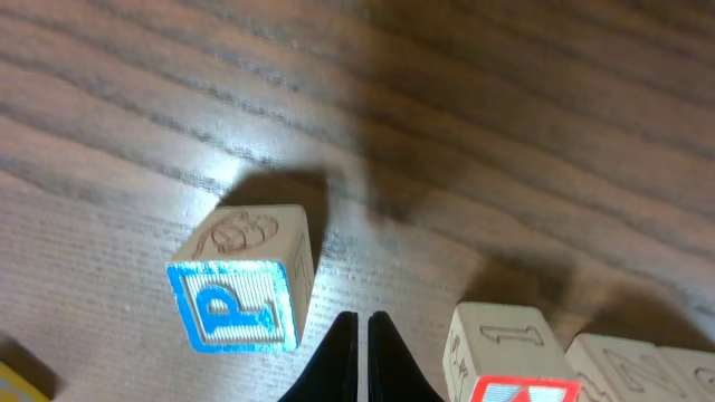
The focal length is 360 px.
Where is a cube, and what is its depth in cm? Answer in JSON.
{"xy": [239, 268], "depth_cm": 8.6}
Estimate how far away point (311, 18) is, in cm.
8.9
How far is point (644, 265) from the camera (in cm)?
11.8
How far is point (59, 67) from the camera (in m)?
0.096
